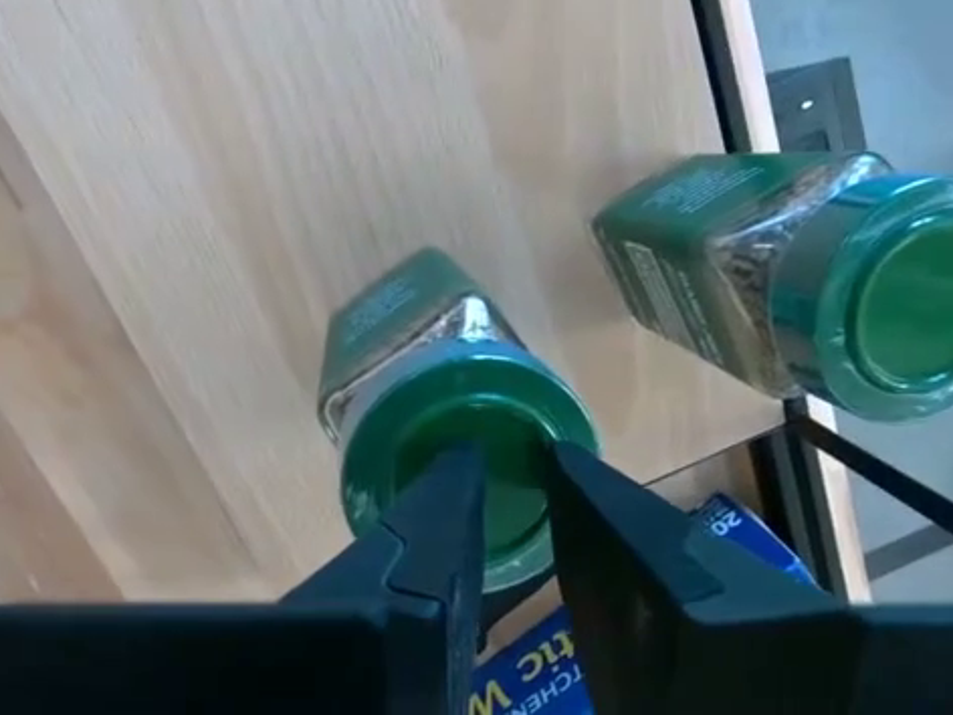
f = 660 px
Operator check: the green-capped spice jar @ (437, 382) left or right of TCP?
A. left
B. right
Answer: A. left
